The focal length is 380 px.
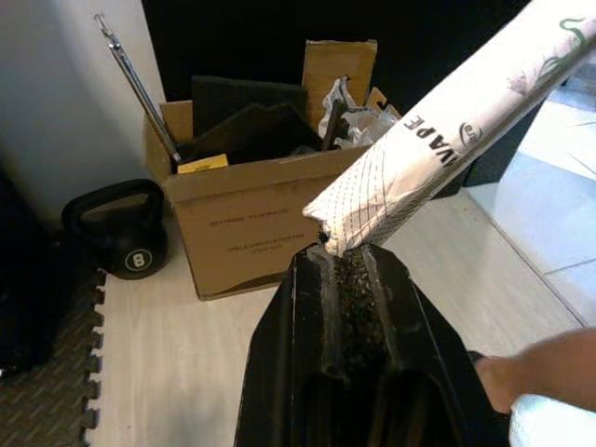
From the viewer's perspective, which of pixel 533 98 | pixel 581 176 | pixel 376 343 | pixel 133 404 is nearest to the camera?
pixel 376 343

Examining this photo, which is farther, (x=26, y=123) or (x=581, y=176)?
(x=581, y=176)

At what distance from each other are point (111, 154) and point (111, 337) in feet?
1.435

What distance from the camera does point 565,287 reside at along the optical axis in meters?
0.929

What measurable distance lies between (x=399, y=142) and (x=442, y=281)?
910mm

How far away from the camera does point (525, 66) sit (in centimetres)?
9.0

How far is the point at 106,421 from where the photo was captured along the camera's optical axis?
710 millimetres

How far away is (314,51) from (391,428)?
74.4 cm

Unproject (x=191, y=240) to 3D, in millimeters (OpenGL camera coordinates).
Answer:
(-206, -46, -732)

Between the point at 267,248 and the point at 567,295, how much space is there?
74.4 centimetres

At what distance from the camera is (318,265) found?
8.3 centimetres

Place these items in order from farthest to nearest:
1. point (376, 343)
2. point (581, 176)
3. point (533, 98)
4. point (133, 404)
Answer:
point (581, 176) → point (133, 404) → point (533, 98) → point (376, 343)

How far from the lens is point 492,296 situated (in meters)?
0.902

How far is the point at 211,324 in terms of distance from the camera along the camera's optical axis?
84.6cm

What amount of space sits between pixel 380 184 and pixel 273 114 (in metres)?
0.612

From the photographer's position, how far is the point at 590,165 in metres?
1.216

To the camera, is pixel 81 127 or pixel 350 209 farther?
pixel 81 127

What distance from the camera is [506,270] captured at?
953 millimetres

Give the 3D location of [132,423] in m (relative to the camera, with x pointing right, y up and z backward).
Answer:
(-0.313, -0.391, -0.710)

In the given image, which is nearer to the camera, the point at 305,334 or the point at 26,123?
the point at 305,334

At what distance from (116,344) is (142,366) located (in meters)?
0.083

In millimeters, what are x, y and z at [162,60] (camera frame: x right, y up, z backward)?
(-252, 292, -703)

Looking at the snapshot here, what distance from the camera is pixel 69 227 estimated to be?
2.645 ft
